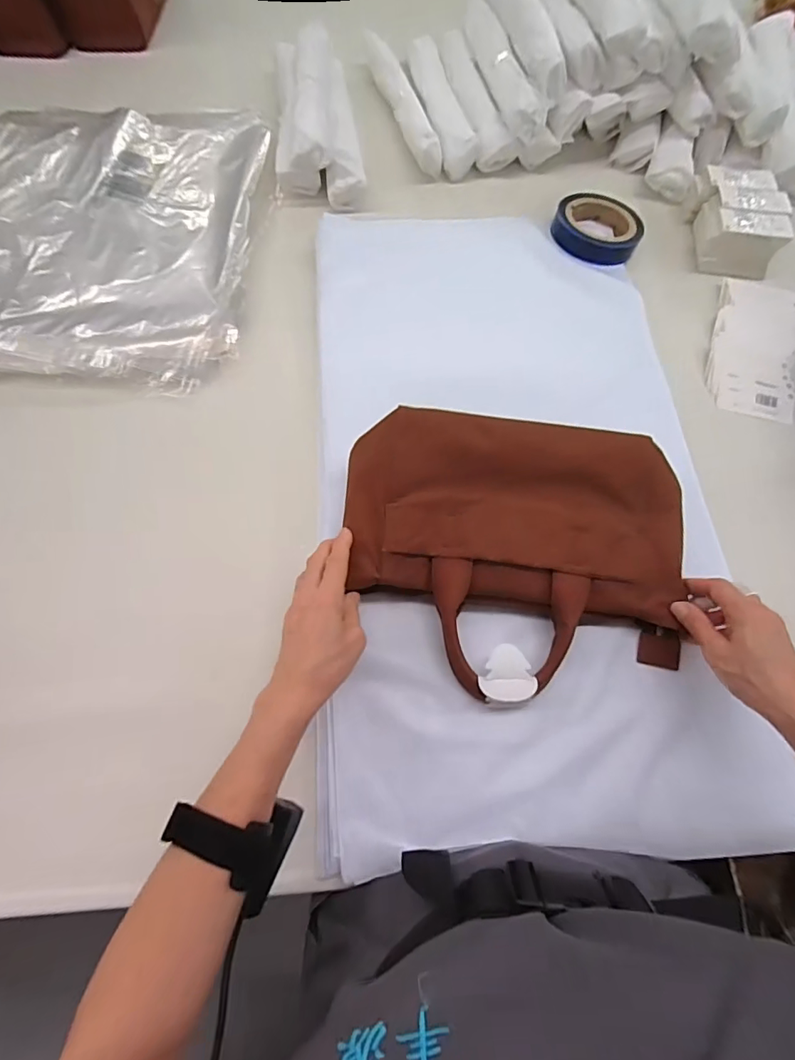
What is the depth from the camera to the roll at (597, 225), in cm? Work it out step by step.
Edge pixels: (550, 229), (644, 229)
Actual size across the line of sight ≈ 12.2 cm
Size in pixels = 644 - 550 = 94 px
Focal length ≈ 500 px
Distance = focal length · actual size / size in pixels = 500 · 12.2 / 94 = 64.9 cm
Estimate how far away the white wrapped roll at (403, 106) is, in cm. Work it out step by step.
Edge pixels: (365, 32), (440, 177)
Actual size across the line of sight ≈ 23.8 cm
Size in pixels = √((440 - 365)² + (177 - 32)²) = 163 px
Distance = focal length · actual size / size in pixels = 500 · 23.8 / 163 = 73.0 cm
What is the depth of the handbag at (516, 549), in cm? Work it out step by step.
Edge pixels: (350, 553), (683, 553)
Actual size across the line of sight ≈ 29.5 cm
Size in pixels = 683 - 350 = 333 px
Distance = focal length · actual size / size in pixels = 500 · 29.5 / 333 = 44.3 cm
